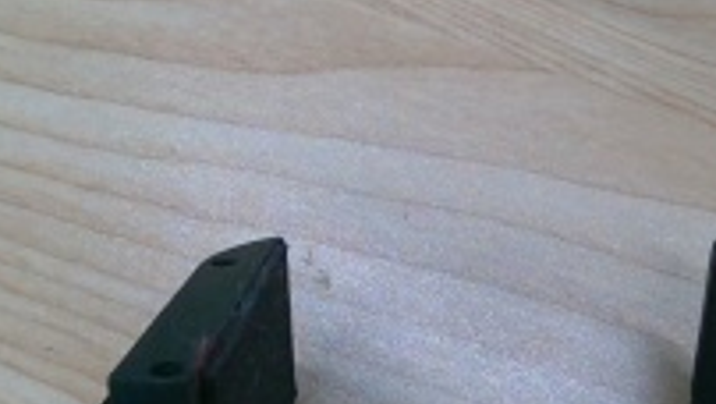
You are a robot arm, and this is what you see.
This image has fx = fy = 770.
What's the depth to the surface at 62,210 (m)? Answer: 0.131 m
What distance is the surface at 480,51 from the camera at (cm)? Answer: 14.2 cm
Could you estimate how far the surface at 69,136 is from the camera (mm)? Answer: 139 mm
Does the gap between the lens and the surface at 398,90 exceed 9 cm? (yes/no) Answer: yes
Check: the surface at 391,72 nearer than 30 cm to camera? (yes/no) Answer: yes
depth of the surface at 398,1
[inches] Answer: 5.9 in
